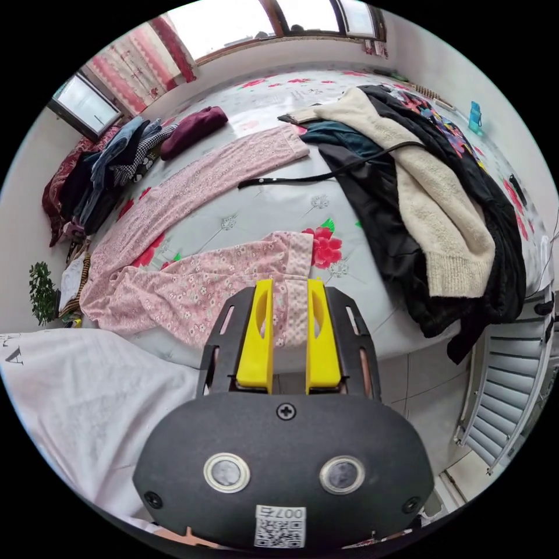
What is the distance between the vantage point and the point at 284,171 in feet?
1.044

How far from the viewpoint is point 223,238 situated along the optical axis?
30.8 cm

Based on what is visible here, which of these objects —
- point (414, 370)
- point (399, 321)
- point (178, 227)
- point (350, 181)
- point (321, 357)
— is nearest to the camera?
point (321, 357)

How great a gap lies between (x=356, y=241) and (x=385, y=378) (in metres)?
1.131

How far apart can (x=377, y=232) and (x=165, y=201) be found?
0.566 m

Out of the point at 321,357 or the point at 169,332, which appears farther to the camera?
the point at 169,332

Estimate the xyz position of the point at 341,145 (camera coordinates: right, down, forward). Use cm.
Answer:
(14.5, -33.4, 28.8)

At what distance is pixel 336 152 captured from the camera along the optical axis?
0.279m

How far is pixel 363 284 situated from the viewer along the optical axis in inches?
9.37

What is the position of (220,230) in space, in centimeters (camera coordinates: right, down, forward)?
(-12.4, -11.4, 31.5)

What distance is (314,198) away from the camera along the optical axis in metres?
0.288

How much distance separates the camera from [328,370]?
0.062 m

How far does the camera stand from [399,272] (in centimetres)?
17.7

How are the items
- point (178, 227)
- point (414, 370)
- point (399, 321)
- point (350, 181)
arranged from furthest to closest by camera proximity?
point (414, 370), point (178, 227), point (350, 181), point (399, 321)

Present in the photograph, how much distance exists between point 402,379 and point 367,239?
1205 millimetres

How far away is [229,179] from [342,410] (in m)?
0.450

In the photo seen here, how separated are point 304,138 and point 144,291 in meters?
0.561

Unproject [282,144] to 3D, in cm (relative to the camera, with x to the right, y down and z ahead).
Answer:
(0.5, -37.0, 33.5)

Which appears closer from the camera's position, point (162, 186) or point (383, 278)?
point (383, 278)

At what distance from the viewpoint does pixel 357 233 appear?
0.258 m

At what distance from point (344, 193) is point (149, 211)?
58.4 centimetres

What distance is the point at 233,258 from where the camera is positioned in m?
0.279

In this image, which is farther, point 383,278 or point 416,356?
point 416,356
